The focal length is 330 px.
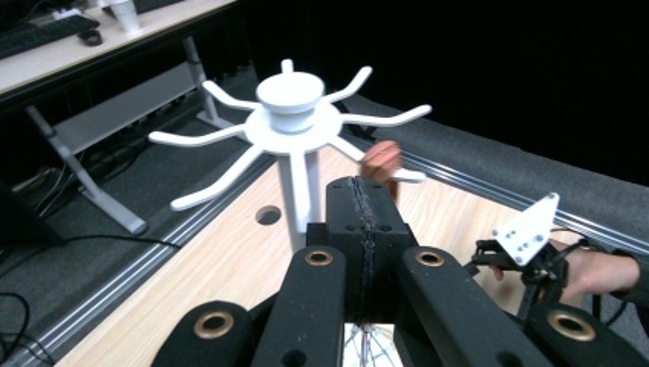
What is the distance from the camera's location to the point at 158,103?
5.717 ft

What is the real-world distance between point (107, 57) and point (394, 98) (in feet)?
4.219

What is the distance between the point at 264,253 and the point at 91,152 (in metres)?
1.804

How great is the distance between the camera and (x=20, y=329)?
120.6 centimetres

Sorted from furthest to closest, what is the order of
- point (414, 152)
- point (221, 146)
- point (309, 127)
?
point (221, 146)
point (414, 152)
point (309, 127)

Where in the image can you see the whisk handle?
(381,162)

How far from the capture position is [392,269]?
0.267 feet

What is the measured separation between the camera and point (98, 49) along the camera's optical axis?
1.008 meters

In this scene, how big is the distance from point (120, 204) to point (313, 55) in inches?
45.56

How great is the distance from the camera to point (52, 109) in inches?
59.94

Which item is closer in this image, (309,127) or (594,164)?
(309,127)

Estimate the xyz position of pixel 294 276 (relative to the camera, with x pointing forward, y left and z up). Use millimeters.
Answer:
(66, 6, -19)

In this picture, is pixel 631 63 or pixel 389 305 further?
pixel 631 63

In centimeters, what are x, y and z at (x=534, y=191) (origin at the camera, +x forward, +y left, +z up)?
(149.6, -96.4, -4.2)

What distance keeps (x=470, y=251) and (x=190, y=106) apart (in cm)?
208.9

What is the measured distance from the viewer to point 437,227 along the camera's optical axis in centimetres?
59.9

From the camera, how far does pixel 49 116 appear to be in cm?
152.8

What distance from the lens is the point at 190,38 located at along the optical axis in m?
1.674
